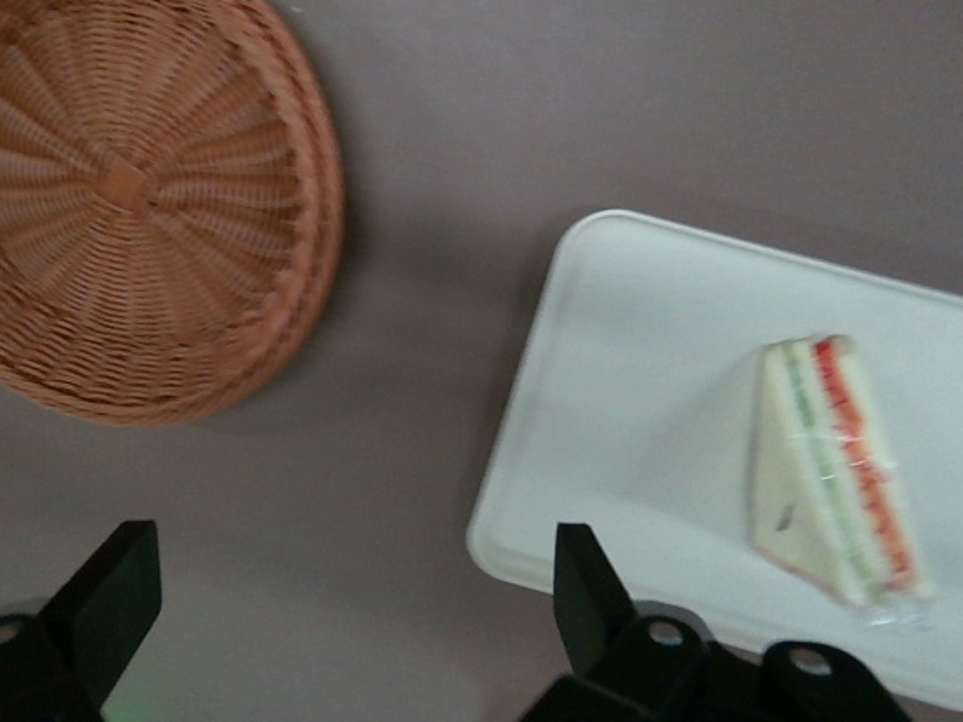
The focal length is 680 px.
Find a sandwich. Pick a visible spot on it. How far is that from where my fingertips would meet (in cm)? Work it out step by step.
Where the fingertips would meet: pixel (362, 530), depth ≈ 16.3 cm
Sandwich: pixel (830, 472), depth ≈ 36.4 cm
Forward = object depth - fingertip depth = 36.4 - 16.3 = 20.1 cm
Right of the fingertips ≈ 23.9 cm
Down from the fingertips ≈ 3.4 cm
Distance = √(forward² + right² + down²) = √(20.1² + 23.9² + 3.4²) = 31.4 cm
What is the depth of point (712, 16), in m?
0.37
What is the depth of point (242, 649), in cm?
53.0
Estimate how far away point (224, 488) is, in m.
0.49
